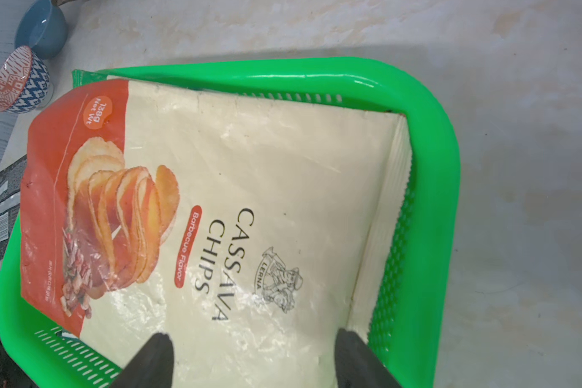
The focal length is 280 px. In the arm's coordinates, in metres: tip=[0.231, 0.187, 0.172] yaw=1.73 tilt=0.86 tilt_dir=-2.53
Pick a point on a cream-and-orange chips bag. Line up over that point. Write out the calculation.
Cream-and-orange chips bag: at (210, 209)
Spot straight below the gripper: (308, 313)
Offset right in the image ≈ -0.060 m
Offset up in the image ≈ 0.053 m
Image right, in the arm's axes = (cos(yaw), sin(yaw)) = (cos(1.73), sin(1.73)) = (-0.159, 0.987)
Image up, in the arm's axes = (-sin(yaw), cos(yaw)) = (-0.987, -0.159)
Move = offset right × image right + offset up × image up = -0.060 × (-0.159, 0.987) + 0.053 × (-0.987, -0.159) = (-0.043, -0.068) m
Goal = tip + move = (0.231, 0.187) + (-0.043, -0.068) = (0.188, 0.119) m
Length of the move = √((-0.043)² + (-0.068)²) = 0.080 m
Lined up before the move (within 0.02 m)? 0.080 ≥ 0.02, so no
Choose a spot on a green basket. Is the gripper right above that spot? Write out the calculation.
Green basket: at (70, 371)
Spot straight below the gripper: (308, 313)
Offset right in the image ≈ -0.200 m
Offset up in the image ≈ -0.055 m
Image right, in the arm's axes = (cos(yaw), sin(yaw)) = (cos(1.73), sin(1.73)) = (-0.159, 0.987)
Image up, in the arm's axes = (-sin(yaw), cos(yaw)) = (-0.987, -0.159)
Move = offset right × image right + offset up × image up = -0.200 × (-0.159, 0.987) + (-0.055) × (-0.987, -0.159) = (0.086, -0.189) m
Goal = tip + move = (0.231, 0.187) + (0.086, -0.189) = (0.317, -0.002) m
Length of the move = √(0.086² + (-0.189)²) = 0.208 m
Lined up (within 0.02 m)? 0.208 ≥ 0.02, so no
